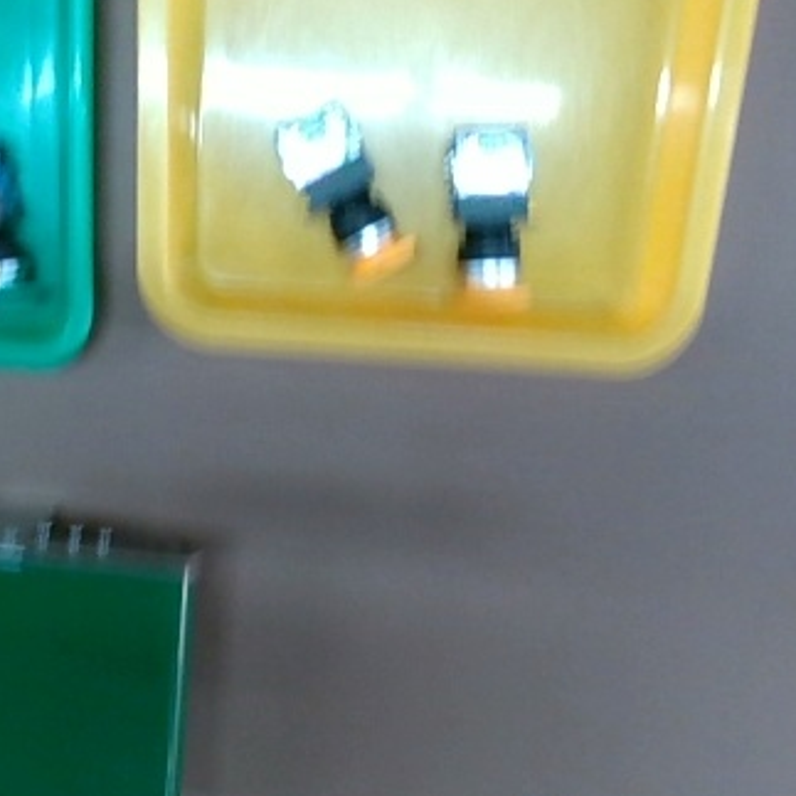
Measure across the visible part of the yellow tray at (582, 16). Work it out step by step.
True span ≈ 26.5 cm
Edge pixels: (142, 125), (733, 130)
Span in the image = √((733 − 142)² + (130 − 125)²) = 591 px
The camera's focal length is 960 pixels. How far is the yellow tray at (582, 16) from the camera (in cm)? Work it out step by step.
Depth = focal length × true span / span in the image = 960 × 26.5 / 591 = 43.0 cm
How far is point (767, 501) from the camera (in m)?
0.495
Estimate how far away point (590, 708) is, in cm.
53.5
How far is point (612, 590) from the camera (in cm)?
51.3
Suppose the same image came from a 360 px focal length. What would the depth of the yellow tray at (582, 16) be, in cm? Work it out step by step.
Depth = focal length × true span / span in the image = 360 × 26.5 / 591 = 16.1 cm
